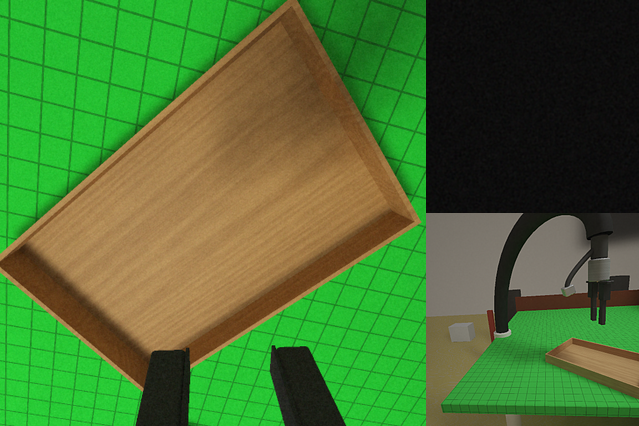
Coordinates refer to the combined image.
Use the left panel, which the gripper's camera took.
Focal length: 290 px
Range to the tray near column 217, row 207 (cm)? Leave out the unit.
23.3
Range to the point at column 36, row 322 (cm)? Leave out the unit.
26.5
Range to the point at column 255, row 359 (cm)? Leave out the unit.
28.5
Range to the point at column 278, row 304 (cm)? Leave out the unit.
23.6
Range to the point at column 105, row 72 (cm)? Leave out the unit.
20.5
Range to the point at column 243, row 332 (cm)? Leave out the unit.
23.9
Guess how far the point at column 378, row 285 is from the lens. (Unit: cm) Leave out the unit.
26.4
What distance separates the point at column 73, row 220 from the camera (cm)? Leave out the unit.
23.3
